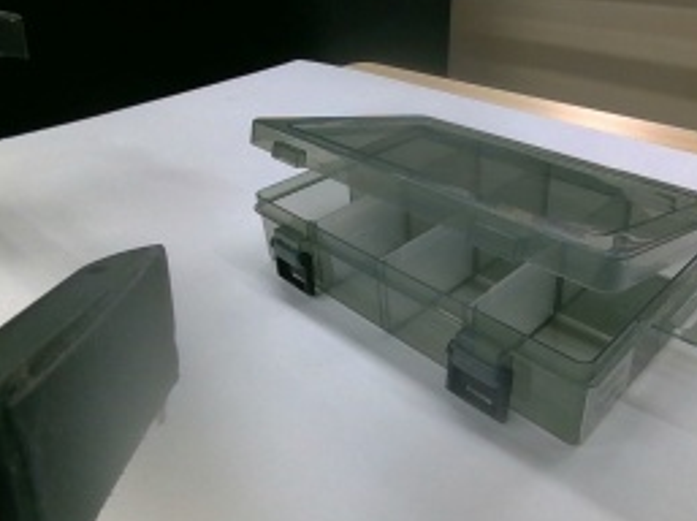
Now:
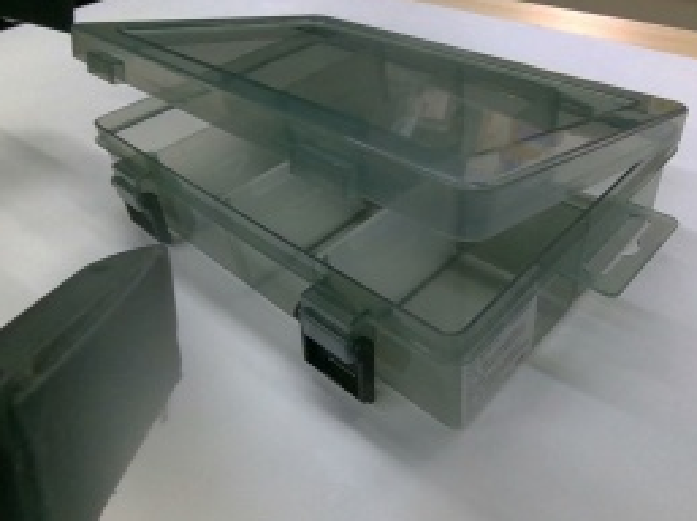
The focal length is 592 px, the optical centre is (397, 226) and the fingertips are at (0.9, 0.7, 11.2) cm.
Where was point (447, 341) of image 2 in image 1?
[580, 368]
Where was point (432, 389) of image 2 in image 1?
[557, 410]
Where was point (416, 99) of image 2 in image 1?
[516, 188]
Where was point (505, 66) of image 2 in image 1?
[587, 166]
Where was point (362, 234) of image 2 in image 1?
[498, 291]
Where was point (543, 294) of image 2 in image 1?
[639, 344]
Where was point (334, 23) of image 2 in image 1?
[439, 123]
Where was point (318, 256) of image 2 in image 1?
[469, 304]
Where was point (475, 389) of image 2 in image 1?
[591, 412]
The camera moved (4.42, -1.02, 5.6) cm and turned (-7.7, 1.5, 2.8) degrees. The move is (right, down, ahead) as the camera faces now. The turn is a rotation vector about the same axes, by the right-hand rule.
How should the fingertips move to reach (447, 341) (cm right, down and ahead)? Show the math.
Same point in image 1: (580, 368)
Lens distortion: small
Without the rotation = (580, 368) rotated by (7.7, -1.5, -2.8) degrees = (564, 277)
Shift in x = 564 - 447 = 117 px
Pixels from centre = 564 - 397 = 167 px
Depth = (focal length * move right - pixels from centre * move ahead) / shift = (592 * 4.42 - 167 * 5.6) / 117 = (2616.64 - 935.2) / 117 = 1681.44 / 117 = 14.4 cm
Right of the camera = (x - centre x) * depth / focal length = (447 - 397) * 14.4 / 592 = 1.2 cm
Down from the camera = (y - centre y) * depth / focal length = (341 - 226) * 14.4 / 592 = 2.8 cm
Offset = (right, down, depth) - fingertips = (1.2, 2.8, 14.4) - (0.9, 0.7, 11.2) = (0.3, 2.1, 3.2) cm
Would closing now pinch that exact spot? no
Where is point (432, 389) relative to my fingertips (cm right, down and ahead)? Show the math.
Same point in image 1: (557, 410)
Lens distortion: small
Without the rotation = (557, 410) rotated by (7.7, -1.5, -2.8) degrees = (542, 318)
Shift in x = 542 - 432 = 110 px
Pixels from centre = 542 - 397 = 145 px
Depth = (focal length * move right - pixels from centre * move ahead) / shift = (592 * 4.42 - 145 * 5.6) / 110 = (2616.64 - 812) / 110 = 1804.64 / 110 = 16.4 cm
Right of the camera = (x - centre x) * depth / focal length = (432 - 397) * 16.4 / 592 = 1.0 cm
Down from the camera = (y - centre y) * depth / focal length = (389 - 226) * 16.4 / 592 = 4.5 cm
Offset = (right, down, depth) - fingertips = (1.0, 4.5, 16.4) - (0.9, 0.7, 11.2) = (0.1, 3.8, 5.2) cm
Would closing now pinch that exact spot? no
